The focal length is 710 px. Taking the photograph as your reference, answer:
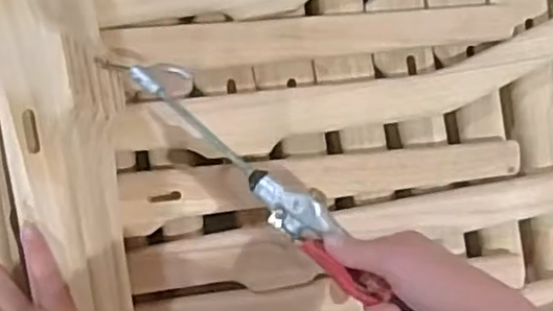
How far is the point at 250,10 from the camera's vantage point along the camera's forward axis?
0.712 metres

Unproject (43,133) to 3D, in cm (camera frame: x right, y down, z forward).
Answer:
(-17.9, -1.8, 54.6)

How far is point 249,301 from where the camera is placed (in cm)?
72.4

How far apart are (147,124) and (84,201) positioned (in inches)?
5.38

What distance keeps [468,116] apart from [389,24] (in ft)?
0.414

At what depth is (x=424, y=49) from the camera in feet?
2.390

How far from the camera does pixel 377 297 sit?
0.496 meters

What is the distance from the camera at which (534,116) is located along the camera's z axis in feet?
2.440

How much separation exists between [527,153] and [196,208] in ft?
1.150

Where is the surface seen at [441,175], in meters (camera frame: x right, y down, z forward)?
(0.166, 0.020, 0.718)

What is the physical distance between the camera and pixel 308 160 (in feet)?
2.370

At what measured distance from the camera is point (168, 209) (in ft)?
2.355

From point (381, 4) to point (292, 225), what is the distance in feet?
1.027

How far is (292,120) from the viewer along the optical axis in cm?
71.8

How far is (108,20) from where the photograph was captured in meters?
0.700

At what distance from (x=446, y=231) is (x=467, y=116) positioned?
0.395 feet

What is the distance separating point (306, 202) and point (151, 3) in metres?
0.303

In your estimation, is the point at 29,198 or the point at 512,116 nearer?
the point at 29,198

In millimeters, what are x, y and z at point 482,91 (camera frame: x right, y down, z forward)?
(206, -65, 711)

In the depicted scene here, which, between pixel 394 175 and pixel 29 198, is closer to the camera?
pixel 29 198
